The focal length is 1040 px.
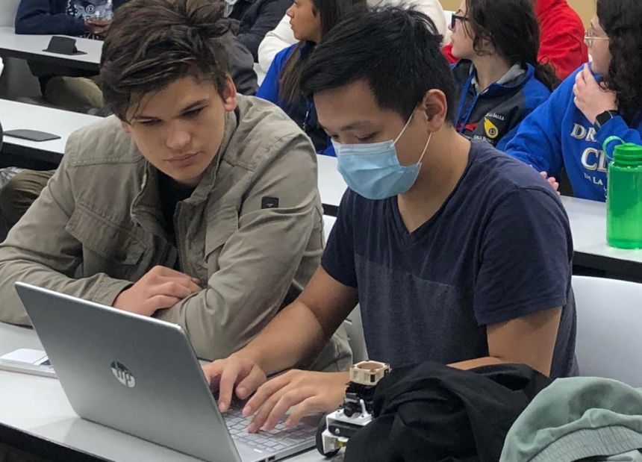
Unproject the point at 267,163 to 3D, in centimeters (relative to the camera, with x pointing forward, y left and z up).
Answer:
(180, 9, 12)

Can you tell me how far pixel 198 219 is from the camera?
182 centimetres

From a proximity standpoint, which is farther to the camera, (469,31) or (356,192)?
(469,31)

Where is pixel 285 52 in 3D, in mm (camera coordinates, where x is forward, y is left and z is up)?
(3854, 132, 664)

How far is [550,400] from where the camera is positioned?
1087 mm

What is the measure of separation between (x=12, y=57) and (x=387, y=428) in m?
4.50

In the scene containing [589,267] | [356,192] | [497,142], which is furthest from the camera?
[497,142]

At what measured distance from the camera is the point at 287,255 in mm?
1732

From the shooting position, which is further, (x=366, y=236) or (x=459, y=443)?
(x=366, y=236)

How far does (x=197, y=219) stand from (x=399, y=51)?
1.67 feet

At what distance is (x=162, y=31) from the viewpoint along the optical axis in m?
1.71

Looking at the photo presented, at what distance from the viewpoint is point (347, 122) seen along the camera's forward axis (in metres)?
1.51

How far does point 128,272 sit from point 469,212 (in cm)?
71

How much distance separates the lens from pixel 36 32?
5.47 m

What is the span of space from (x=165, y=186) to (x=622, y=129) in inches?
52.9

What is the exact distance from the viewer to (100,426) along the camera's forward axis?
1453 mm

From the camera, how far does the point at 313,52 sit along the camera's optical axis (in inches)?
60.7

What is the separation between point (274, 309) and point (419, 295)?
0.30 meters

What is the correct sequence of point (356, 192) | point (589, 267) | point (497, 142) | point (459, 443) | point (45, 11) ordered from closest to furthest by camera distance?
point (459, 443) < point (356, 192) < point (589, 267) < point (497, 142) < point (45, 11)

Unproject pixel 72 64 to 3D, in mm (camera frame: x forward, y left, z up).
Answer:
(4754, 1143, 764)

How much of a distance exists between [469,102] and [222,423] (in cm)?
231

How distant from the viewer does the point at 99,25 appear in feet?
18.2

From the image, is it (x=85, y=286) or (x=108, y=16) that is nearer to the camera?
(x=85, y=286)
